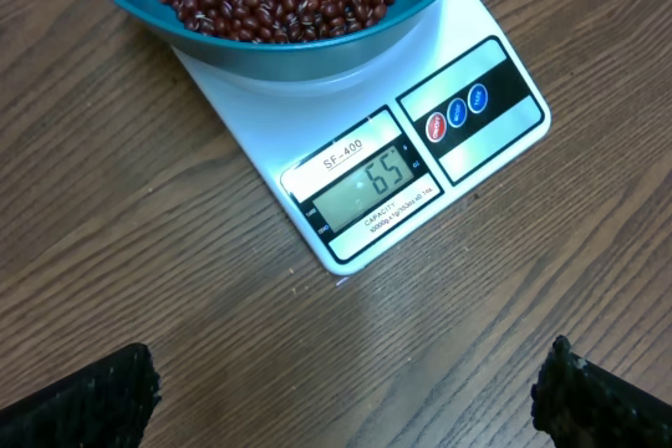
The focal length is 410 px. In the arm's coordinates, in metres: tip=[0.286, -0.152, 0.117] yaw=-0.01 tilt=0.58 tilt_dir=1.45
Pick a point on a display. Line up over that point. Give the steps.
Display: at (372, 184)
Going straight down, the gripper lands at: (336, 314)
Offset right in the image ≈ 0.017 m
Offset up in the image ≈ 0.067 m
Image right, in the arm's axes = (cos(yaw), sin(yaw)) = (cos(-0.01), sin(-0.01)) = (1.000, -0.010)
Image up, in the arm's axes = (-sin(yaw), cos(yaw)) = (0.010, 1.000)
Move = offset right × image right + offset up × image up = 0.017 × (1.000, -0.010) + 0.067 × (0.010, 1.000) = (0.018, 0.067) m
Target = tip + move = (0.286, -0.152) + (0.018, 0.067) = (0.304, -0.085) m
Distance to move = √(0.018² + 0.067²) = 0.069 m
Lined up before the move (within 0.02 m)? 0.069 ≥ 0.02, so no
